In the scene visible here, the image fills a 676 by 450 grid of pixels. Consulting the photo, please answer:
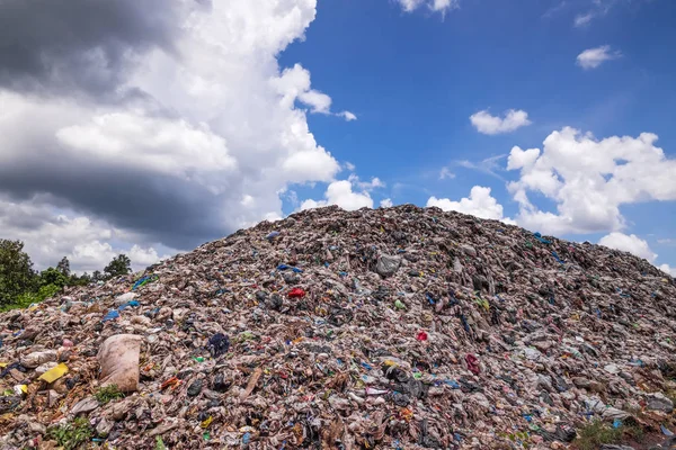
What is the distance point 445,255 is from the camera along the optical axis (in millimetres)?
11406

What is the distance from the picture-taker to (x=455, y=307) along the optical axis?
9.21m

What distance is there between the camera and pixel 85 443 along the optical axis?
4.97m

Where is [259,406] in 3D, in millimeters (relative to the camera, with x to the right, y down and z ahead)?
(-1085, 2521, 5352)

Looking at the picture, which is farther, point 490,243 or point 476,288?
point 490,243

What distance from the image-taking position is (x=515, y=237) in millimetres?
15203

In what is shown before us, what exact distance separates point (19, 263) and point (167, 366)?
26376mm

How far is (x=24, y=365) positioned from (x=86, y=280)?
28222mm

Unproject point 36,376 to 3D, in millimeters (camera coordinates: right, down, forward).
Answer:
(-4664, 2345, 5977)

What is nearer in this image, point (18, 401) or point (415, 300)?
point (18, 401)

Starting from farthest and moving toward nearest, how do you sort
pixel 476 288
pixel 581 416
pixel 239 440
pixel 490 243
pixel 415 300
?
pixel 490 243
pixel 476 288
pixel 415 300
pixel 581 416
pixel 239 440

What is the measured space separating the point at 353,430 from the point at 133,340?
3944 mm

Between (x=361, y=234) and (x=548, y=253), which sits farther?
(x=548, y=253)

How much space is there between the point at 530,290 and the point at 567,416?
16.7ft

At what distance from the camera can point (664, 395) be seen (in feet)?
26.1

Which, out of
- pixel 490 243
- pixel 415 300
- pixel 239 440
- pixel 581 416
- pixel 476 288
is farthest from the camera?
pixel 490 243

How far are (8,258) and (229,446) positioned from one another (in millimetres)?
27303

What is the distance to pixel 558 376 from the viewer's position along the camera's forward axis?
27.0 feet

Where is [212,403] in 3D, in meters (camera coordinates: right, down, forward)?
(-1.76, 2.51, 5.43)

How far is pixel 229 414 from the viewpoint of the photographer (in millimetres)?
5254

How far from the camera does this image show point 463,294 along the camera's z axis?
32.3 feet

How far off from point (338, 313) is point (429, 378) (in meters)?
2.40

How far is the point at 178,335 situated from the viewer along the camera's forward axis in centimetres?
700
